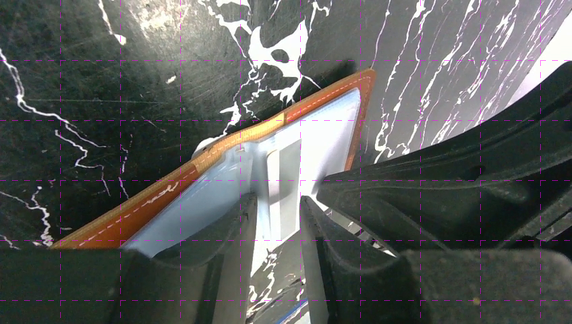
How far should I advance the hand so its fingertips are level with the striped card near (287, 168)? roughly 0.8 centimetres
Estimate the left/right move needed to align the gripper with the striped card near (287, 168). 0.6 centimetres to the right
